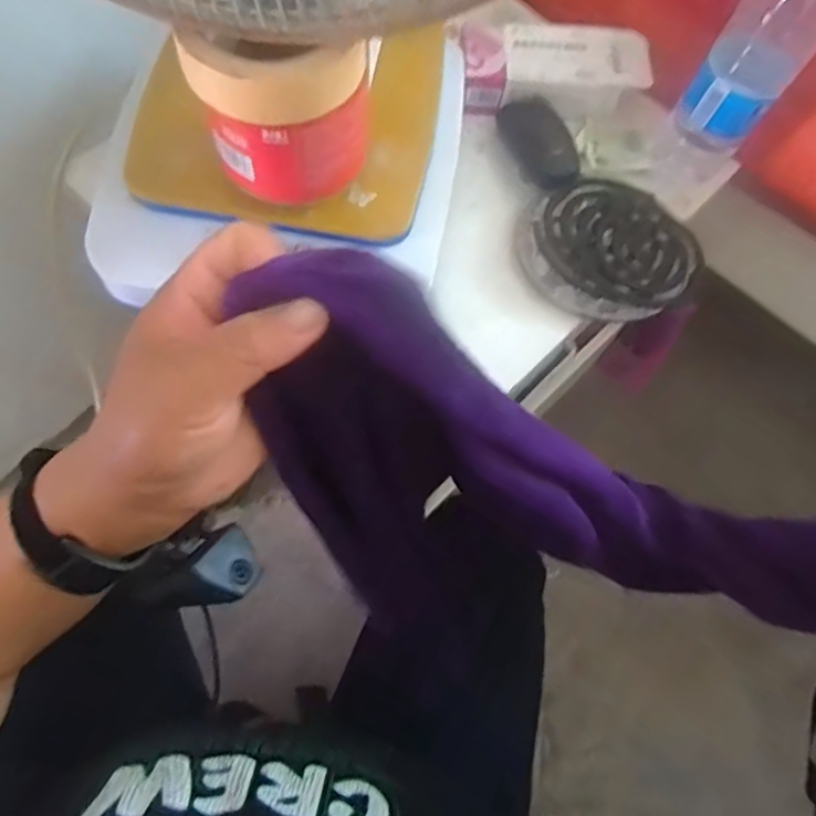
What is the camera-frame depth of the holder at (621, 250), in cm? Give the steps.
Opposite edges: (516, 251), (702, 251)
True size across the line of sight ≈ 15.4 cm
Size in pixels = 702 - 516 = 186 px
Focal length ≈ 620 px
Depth = focal length × true size / size in pixels = 620 × 15.4 / 186 = 51.3 cm
